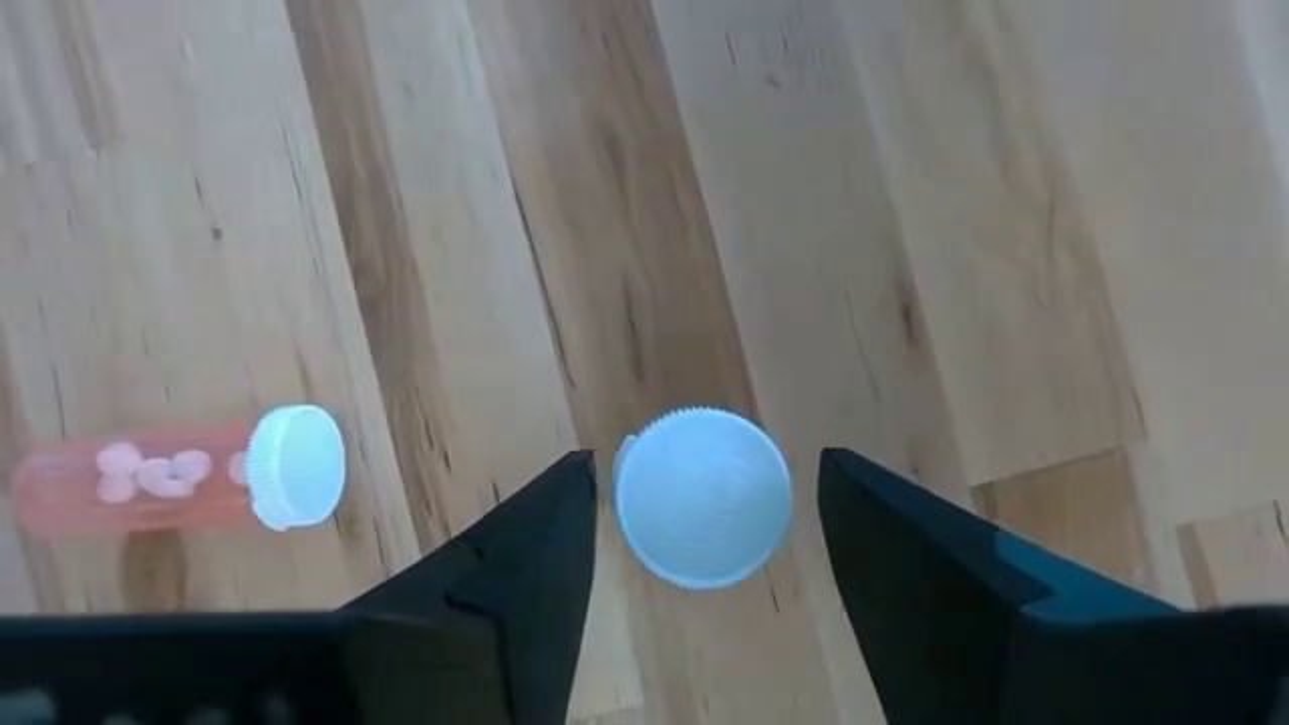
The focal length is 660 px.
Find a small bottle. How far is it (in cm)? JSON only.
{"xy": [198, 476], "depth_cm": 15.4}
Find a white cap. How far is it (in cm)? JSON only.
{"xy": [297, 442], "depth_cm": 14.1}
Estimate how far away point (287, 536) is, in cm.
15.6
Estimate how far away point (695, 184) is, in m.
0.157
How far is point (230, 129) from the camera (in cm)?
15.9
